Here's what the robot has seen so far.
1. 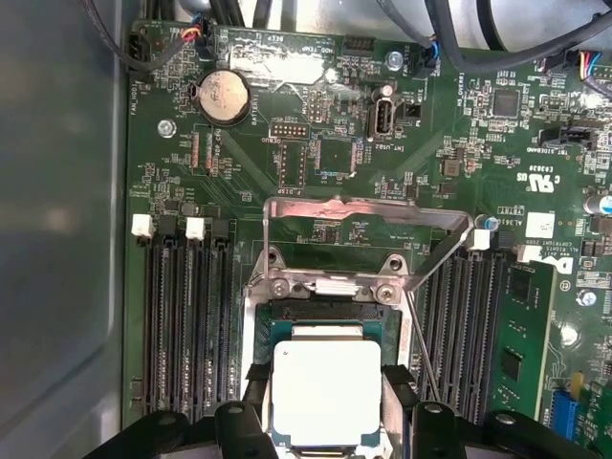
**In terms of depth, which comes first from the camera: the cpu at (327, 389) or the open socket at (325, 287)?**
the cpu

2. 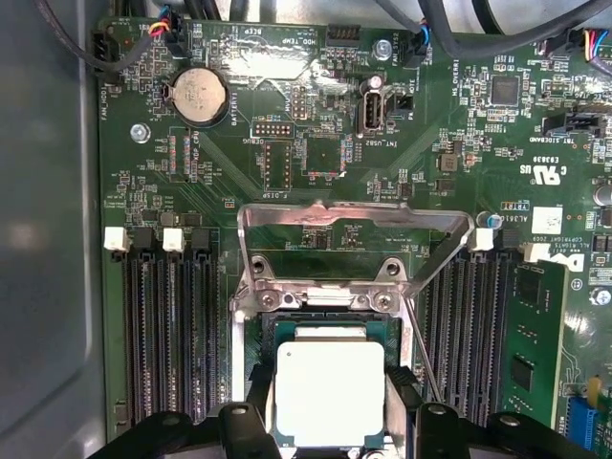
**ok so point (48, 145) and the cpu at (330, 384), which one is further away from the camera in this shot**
the cpu at (330, 384)

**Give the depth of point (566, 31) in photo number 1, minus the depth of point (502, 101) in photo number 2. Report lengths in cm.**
2.4 cm

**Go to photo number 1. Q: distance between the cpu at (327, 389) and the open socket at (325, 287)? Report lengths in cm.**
4.2 cm

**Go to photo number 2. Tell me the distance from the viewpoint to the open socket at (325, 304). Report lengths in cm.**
15.8 cm

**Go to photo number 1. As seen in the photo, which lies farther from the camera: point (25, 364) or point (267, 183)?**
point (267, 183)

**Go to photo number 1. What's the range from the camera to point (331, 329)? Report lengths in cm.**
14.7 cm

